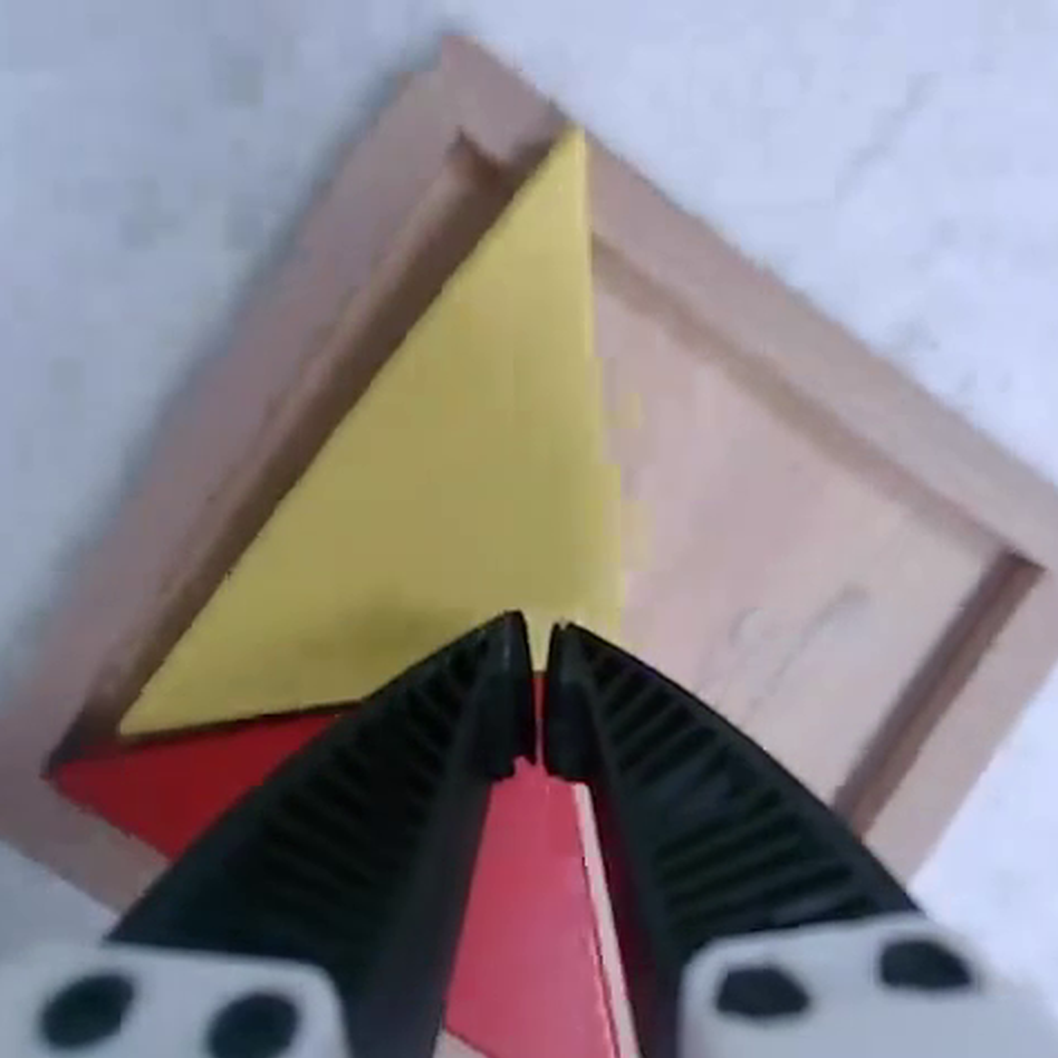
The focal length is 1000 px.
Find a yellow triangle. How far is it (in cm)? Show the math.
Position in the image: (458, 501)
Opposite edges: (340, 424), (611, 631)
Apparent size = √((611 - 340)² + (631 - 424)²) = 341 px
True size ≈ 4.8 cm
Depth = focal length · true size / apparent size = 1000 · 4.8 / 341 = 14.1 cm
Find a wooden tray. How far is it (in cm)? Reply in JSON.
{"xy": [855, 574], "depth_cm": 15.0}
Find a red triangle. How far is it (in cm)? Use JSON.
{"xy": [527, 1003], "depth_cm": 14.7}
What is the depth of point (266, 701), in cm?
14.3
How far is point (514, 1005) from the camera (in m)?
0.146
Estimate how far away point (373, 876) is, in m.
0.088
